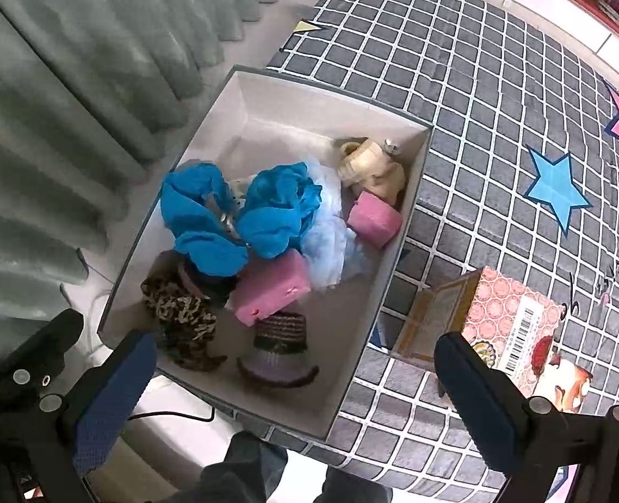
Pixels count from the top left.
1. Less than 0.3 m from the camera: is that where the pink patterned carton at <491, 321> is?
yep
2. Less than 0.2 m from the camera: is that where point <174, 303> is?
nope
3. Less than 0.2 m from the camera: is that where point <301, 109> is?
nope
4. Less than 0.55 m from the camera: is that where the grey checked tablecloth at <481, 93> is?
yep
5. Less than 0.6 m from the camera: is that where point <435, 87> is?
yep
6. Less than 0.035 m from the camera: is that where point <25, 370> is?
nope
